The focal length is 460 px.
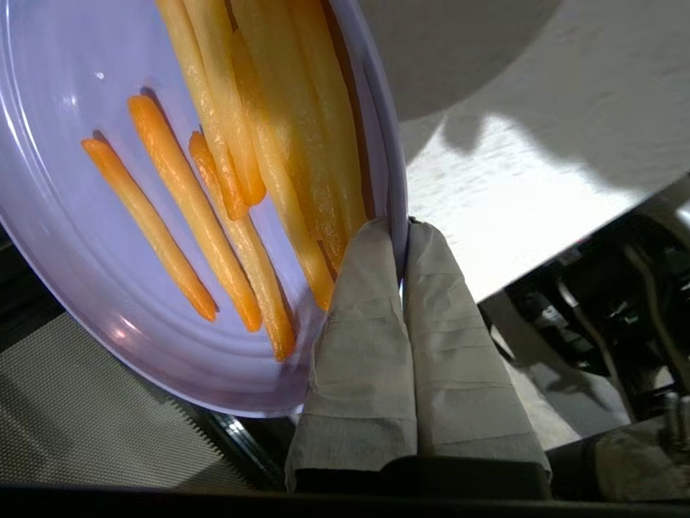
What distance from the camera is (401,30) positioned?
21.8 centimetres

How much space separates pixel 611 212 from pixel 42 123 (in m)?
0.25

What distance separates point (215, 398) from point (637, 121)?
21.4cm

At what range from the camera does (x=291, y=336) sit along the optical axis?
0.18 meters

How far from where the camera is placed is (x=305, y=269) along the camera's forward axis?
0.515 ft

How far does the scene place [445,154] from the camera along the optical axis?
239 mm

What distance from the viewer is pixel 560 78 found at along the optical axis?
0.20m

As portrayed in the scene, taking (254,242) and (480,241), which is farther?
(480,241)

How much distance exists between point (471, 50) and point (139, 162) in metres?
0.15

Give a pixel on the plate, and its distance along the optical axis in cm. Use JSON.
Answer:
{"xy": [49, 180], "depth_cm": 20.2}

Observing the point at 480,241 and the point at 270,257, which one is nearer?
the point at 270,257

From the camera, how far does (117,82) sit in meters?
0.18

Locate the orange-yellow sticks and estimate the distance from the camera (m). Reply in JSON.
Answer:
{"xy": [192, 209], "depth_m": 0.175}

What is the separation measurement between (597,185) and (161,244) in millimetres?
199

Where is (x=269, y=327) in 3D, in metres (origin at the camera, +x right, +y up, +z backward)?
(-0.029, -0.027, -0.179)

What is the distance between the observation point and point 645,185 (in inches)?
7.99

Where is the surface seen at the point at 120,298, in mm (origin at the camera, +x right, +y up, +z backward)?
(-104, -18, -213)

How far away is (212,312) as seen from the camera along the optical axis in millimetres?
199
